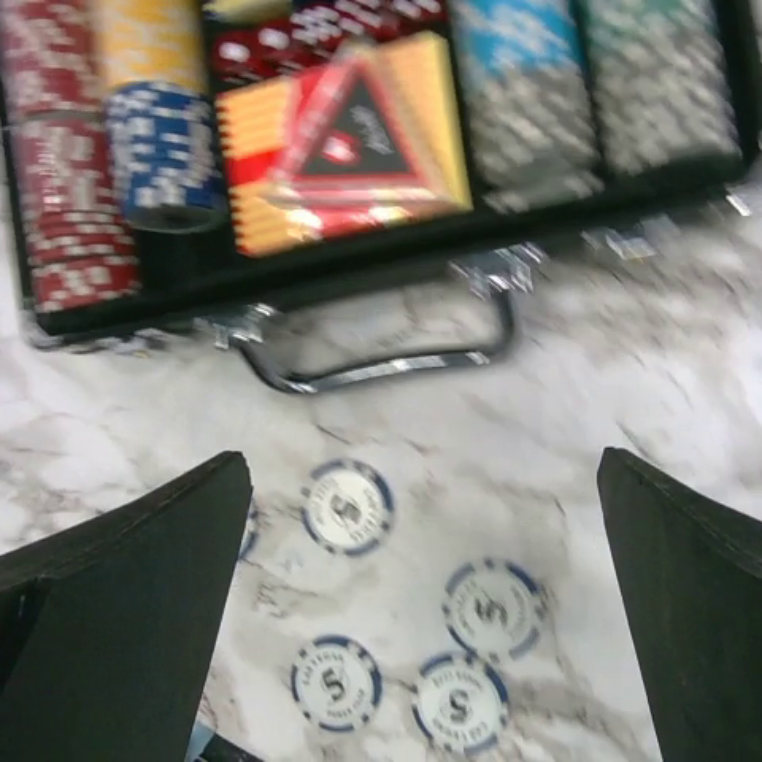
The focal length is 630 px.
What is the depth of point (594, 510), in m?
0.242
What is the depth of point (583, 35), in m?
0.210
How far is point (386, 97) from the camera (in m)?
0.224
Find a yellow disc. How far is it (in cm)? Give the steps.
Position in the image: (146, 38)
Opposite edges: (97, 46), (202, 46)
Span in the image = 202 - 97 = 105 px
True span ~ 3.8 cm
Distance from the camera = focal length * true span / span in the image = 630 * 3.8 / 105 = 22.8 cm
